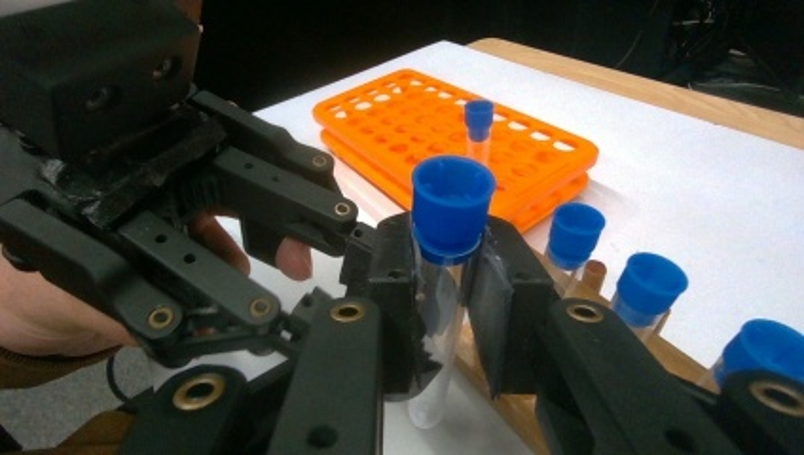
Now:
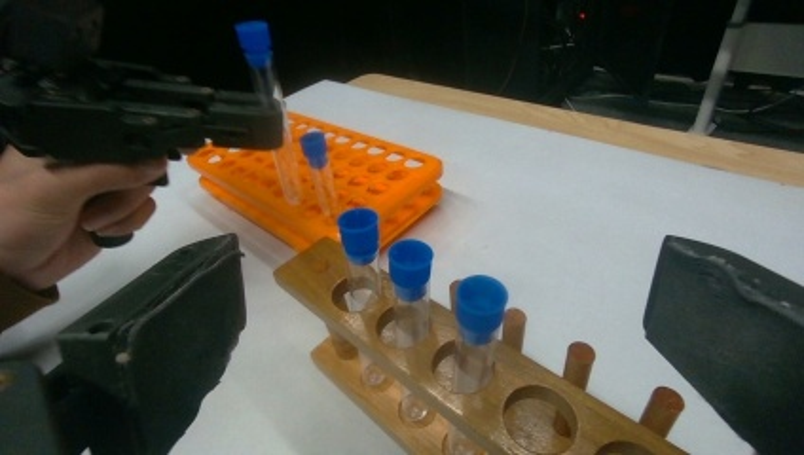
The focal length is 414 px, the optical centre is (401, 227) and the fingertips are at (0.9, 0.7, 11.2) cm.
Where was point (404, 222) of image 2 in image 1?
[545, 210]
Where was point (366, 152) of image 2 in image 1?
[507, 126]
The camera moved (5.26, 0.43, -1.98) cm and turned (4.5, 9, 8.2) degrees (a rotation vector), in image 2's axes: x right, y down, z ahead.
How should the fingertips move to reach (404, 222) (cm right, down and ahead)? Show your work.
Match in image 1: (545, 210)
Lens distortion: small
Corrected for the turn = (545, 210) rotated by (-4.5, -9, -8.2) degrees = (474, 228)
Disparity in x = 474 − 404 = 70 px
Pixels from centre = 474 − 401 = 73 px
Depth = (focal length × move right − pixels from centre × move ahead) / disparity = (414 × 5.26 − 73 × (-1.98)) / 70 = (2177.64 − (-144.54)) / 70 = 2322.18 / 70 = 33.2 cm
Right of the camera = (x − centre x) × depth / focal length = (404 − 401) × 33.2 / 414 = 0.2 cm
Down from the camera = (y − centre y) × depth / focal length = (222 − 227) × 33.2 / 414 = -0.4 cm
From the fingertips = (right, down, depth) − fingertips = (0.2, -0.4, 33.2) − (0.9, 0.7, 11.2) = (-0.7, -1.1, 22.0) cm
Is that point where the fingertips would close? no
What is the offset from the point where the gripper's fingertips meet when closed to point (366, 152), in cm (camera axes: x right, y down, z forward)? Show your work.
Match in image 1: (507, 126)
Lens distortion: small
Corrected for the turn = (507, 126) rotated by (-4.5, -9, -8.2) degrees = (426, 153)
Disparity in x = 426 − 366 = 60 px
Pixels from centre = 426 − 401 = 25 px
Depth = (focal length × move right − pixels from centre × move ahead) / disparity = (414 × 5.26 − 25 × (-1.98)) / 60 = (2177.64 − (-49.5)) / 60 = 2227.14 / 60 = 37.1 cm
Right of the camera = (x − centre x) × depth / focal length = (366 − 401) × 37.1 / 414 = -3.1 cm
Down from the camera = (y − centre y) × depth / focal length = (152 − 227) × 37.1 / 414 = -6.7 cm
From the fingertips = (right, down, depth) − fingertips = (-3.1, -6.7, 37.1) − (0.9, 0.7, 11.2) = (-4.0, -7.4, 25.9) cm
Is that point where the fingertips would close? no
